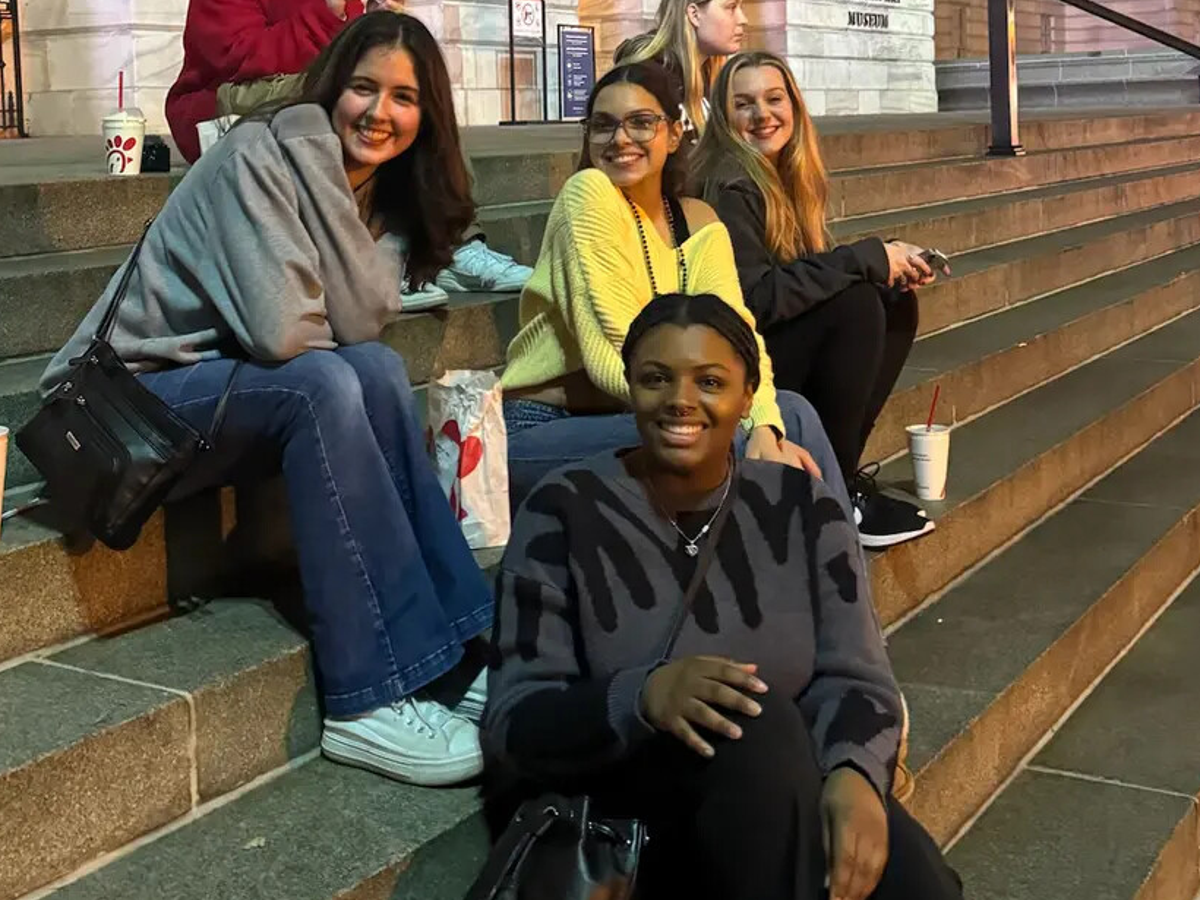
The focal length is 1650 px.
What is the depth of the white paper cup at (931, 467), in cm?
449.6
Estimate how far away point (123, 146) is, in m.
5.469
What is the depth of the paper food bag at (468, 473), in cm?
343.6
